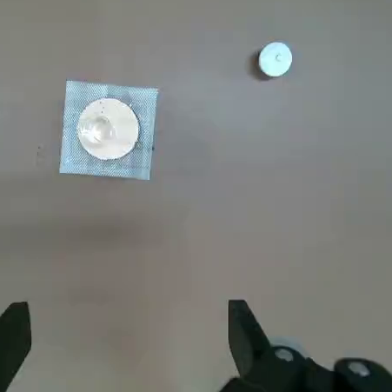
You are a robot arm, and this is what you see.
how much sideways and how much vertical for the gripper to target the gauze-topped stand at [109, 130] 0.049m to the left and 0.092m up, roughly.
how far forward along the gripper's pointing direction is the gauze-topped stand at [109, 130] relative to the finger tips Looks like 0.315m.
